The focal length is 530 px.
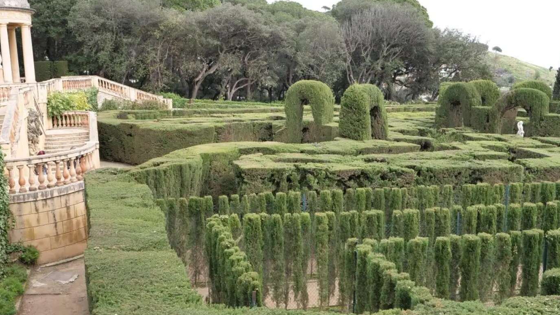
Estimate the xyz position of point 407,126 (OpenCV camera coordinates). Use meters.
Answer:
(5.32, -1.28, 22.38)

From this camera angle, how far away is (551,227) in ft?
33.2

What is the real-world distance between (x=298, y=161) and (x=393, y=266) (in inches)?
267

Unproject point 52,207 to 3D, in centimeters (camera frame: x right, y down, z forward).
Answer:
(-494, 108, 1143)

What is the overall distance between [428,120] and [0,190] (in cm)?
2116

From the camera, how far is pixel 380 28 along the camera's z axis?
4910 centimetres

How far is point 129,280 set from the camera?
5.75 m

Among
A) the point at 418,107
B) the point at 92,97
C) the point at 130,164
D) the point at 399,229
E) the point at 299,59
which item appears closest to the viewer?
the point at 399,229

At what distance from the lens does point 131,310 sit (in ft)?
16.6

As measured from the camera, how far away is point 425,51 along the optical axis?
50395 millimetres

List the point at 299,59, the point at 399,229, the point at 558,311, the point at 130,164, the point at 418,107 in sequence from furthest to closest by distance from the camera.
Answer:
the point at 299,59 > the point at 418,107 > the point at 130,164 > the point at 399,229 > the point at 558,311

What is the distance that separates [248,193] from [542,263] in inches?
239

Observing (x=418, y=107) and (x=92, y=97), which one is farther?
(x=418, y=107)

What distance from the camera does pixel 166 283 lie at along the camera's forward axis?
571 cm

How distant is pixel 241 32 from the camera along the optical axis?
143ft

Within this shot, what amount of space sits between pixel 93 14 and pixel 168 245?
1474 inches

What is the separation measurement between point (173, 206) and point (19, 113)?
10.1 m

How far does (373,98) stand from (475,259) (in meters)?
10.6

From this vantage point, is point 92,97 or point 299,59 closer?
point 92,97

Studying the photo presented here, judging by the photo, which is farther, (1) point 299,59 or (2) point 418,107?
(1) point 299,59

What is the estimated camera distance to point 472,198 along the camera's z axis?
37.5 feet

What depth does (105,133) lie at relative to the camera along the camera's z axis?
23121mm

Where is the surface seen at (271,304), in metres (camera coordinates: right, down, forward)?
(-0.15, 2.50, 9.01)
